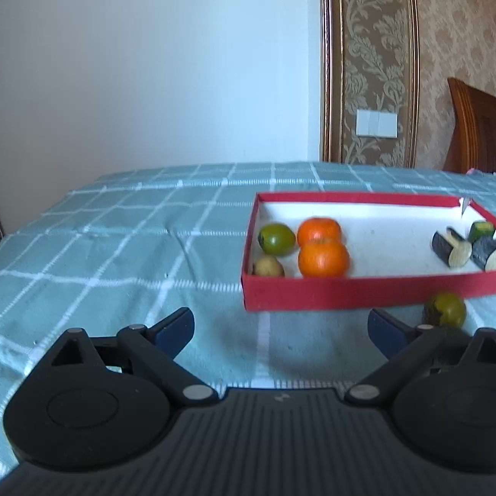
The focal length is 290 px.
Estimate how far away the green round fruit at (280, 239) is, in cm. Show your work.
Actual size ≈ 3.6 cm
Edge pixels: (258, 239), (295, 239)
Apparent size = 295 − 258 = 37 px
Distance = focal length × actual size / apparent size = 290 × 3.6 / 37 = 28.2 cm
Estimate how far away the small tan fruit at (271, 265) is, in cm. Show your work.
Actual size ≈ 2.3 cm
Edge pixels: (253, 264), (283, 266)
Apparent size = √((283 − 253)² + (266 − 264)²) = 30 px
Distance = focal length × actual size / apparent size = 290 × 2.3 / 30 = 22.2 cm
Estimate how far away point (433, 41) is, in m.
0.837
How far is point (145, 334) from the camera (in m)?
0.096
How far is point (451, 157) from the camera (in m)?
1.038
